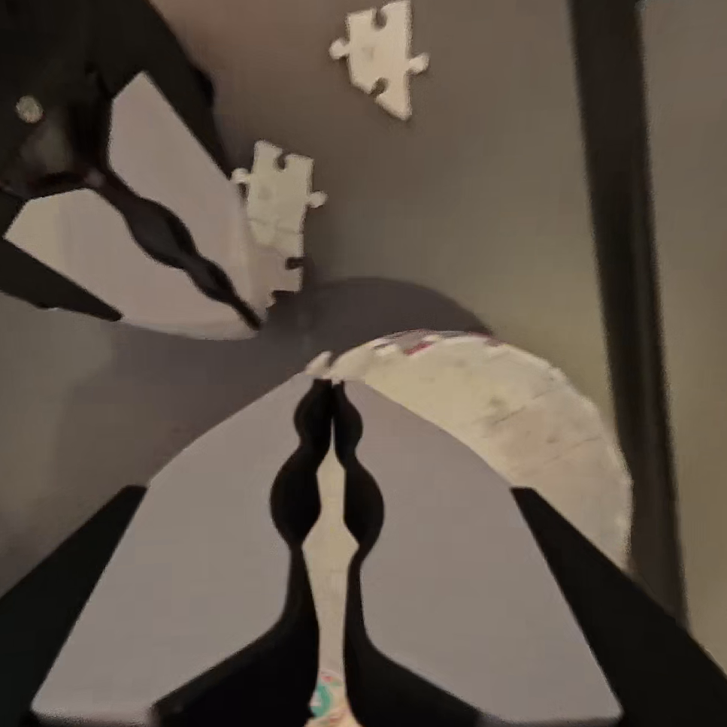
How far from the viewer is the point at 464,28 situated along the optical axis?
0.25 metres

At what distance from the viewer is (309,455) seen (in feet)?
0.33

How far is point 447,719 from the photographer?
0.202ft

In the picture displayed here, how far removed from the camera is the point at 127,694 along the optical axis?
5.9 cm

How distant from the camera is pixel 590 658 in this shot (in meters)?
0.07

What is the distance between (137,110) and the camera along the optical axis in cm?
18.4

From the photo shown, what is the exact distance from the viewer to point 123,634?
0.217 ft

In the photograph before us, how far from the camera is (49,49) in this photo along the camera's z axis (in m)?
0.16
